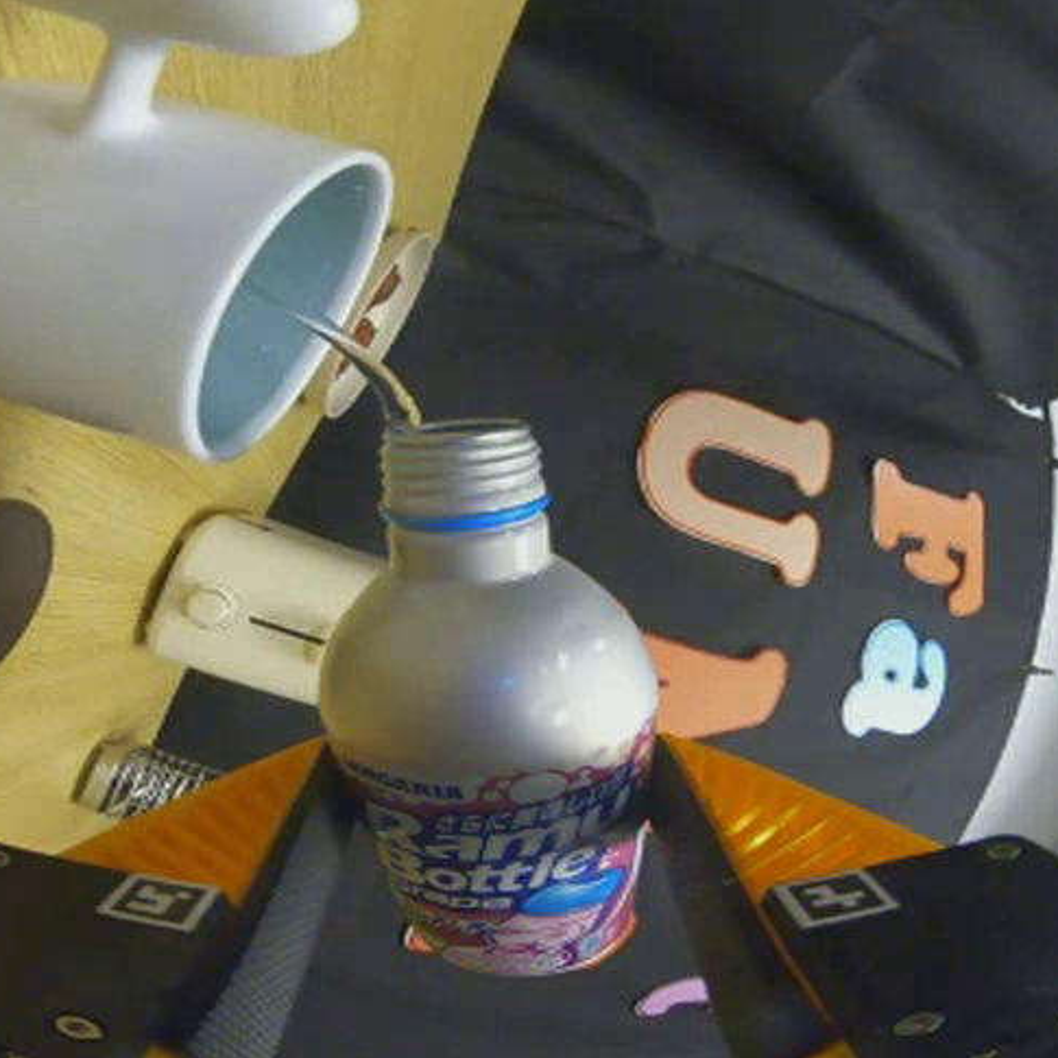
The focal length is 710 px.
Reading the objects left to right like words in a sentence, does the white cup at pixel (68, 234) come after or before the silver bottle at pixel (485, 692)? Before
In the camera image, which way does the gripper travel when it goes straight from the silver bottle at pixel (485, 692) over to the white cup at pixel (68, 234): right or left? Left
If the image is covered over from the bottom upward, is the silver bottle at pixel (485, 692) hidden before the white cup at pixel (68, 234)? Yes
